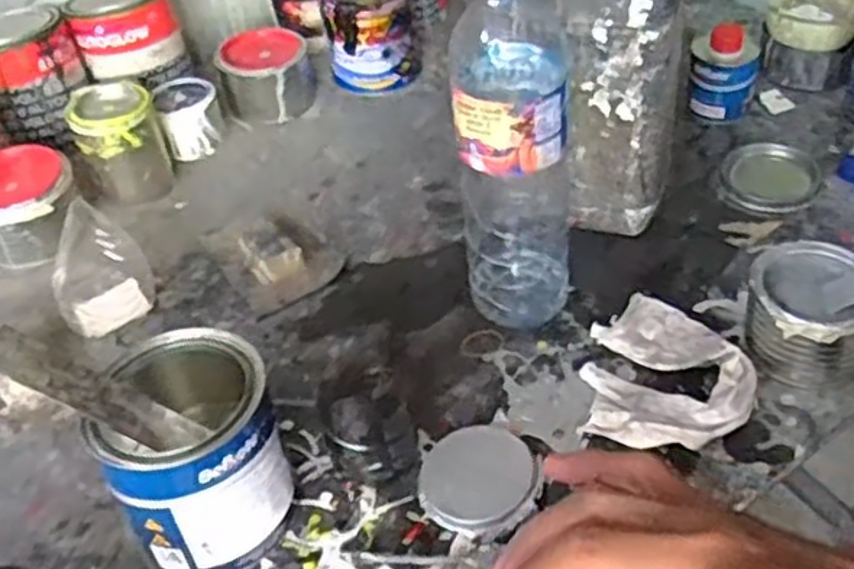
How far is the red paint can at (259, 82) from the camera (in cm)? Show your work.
Endpoints: (218, 76), (315, 76)
Physical span ≈ 11.0 cm
Span in pixels = 315 - 218 = 97 px
Focal length ≈ 880 px
Depth = focal length * physical span / span in pixels = 880 * 11.0 / 97 = 99.8 cm
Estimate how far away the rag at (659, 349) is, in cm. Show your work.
Endpoints: (578, 372), (756, 372)
Physical span ≈ 14.0 cm
Span in pixels = 756 - 578 = 178 px
Depth = focal length * physical span / span in pixels = 880 * 14.0 / 178 = 69.2 cm
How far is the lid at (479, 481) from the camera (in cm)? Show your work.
Endpoints: (416, 481), (542, 481)
Physical span ≈ 9.0 cm
Span in pixels = 542 - 416 = 126 px
Depth = focal length * physical span / span in pixels = 880 * 9.0 / 126 = 62.9 cm
